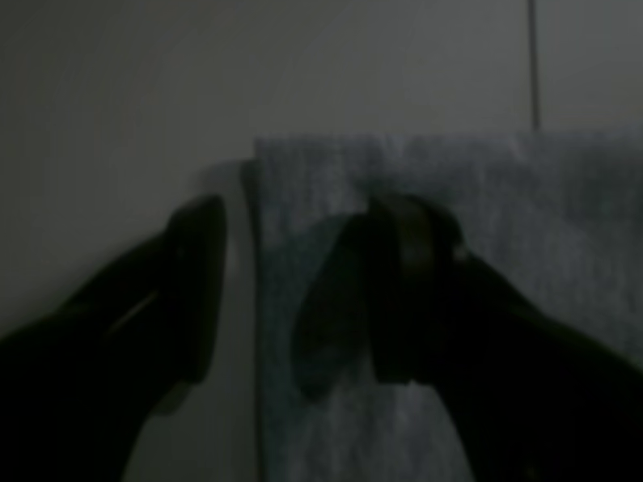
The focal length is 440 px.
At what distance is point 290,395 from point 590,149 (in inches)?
3.91

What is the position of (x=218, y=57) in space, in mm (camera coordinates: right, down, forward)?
(-27, -49, 116)

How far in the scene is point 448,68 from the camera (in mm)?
115

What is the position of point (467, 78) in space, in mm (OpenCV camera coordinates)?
(38, -42, 115)

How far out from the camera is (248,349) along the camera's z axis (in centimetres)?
11.7

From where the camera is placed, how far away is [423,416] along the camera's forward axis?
0.377 feet

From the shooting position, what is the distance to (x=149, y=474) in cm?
11.9

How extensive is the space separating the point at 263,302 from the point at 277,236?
0.059 ft

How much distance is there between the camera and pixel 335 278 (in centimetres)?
11.4

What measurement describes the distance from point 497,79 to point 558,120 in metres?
0.019

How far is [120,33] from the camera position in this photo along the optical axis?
4.60 inches

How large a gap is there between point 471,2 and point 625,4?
3.9 cm

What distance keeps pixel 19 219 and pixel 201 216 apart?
0.063m

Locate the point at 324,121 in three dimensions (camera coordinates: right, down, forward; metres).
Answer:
(0.001, -0.031, 0.116)

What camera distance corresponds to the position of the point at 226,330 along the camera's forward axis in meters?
0.117

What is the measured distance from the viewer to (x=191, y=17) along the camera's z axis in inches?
4.58

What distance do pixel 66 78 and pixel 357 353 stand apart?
10.8 cm

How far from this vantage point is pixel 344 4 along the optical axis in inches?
4.55
